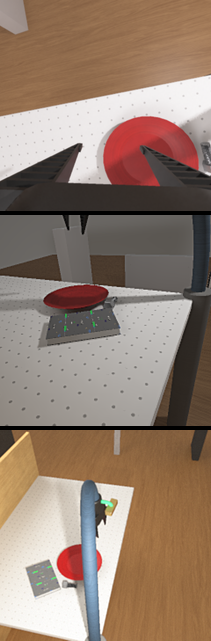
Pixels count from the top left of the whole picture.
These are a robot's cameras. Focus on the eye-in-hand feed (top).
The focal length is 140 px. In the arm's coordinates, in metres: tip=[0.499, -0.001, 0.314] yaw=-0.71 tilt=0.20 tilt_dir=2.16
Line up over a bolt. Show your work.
Bolt: at (209, 159)
Spot straight below the gripper: (122, 121)
Error right in the picture: about 0.202 m
Error up in the picture: about -0.071 m
Picture right, in the arm's axes = (cos(yaw), sin(yaw)) = (cos(-0.71), sin(-0.71)) = (0.758, -0.652)
Picture up, in the arm's axes = (-sin(yaw), cos(yaw)) = (0.652, 0.758)
Move = error right * picture right + error up * picture up = 0.202 * (0.758, -0.652) + (-0.071) * (0.652, 0.758) = (0.107, -0.186) m
New position = tip + move = (0.499, -0.001) + (0.107, -0.186) = (0.606, -0.187) m
Distance to move = sqrt(0.107^2 + (-0.186)^2) = 0.215 m
Lined up before the move (within 0.02 m)? 0.215 >= 0.02, so no
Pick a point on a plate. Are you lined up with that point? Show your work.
Plate: at (152, 135)
Spot straight below the gripper: (122, 121)
Error right in the picture: about 0.076 m
Error up in the picture: about -0.031 m
Picture right, in the arm's axes = (cos(yaw), sin(yaw)) = (cos(-0.71), sin(-0.71)) = (0.758, -0.652)
Picture up, in the arm's axes = (-sin(yaw), cos(yaw)) = (0.652, 0.758)
Move = error right * picture right + error up * picture up = 0.076 * (0.758, -0.652) + (-0.031) * (0.652, 0.758) = (0.037, -0.073) m
New position = tip + move = (0.499, -0.001) + (0.037, -0.073) = (0.536, -0.074) m
Distance to move = sqrt(0.037^2 + (-0.073)^2) = 0.082 m
Lined up (within 0.02 m)? 0.082 >= 0.02, so no
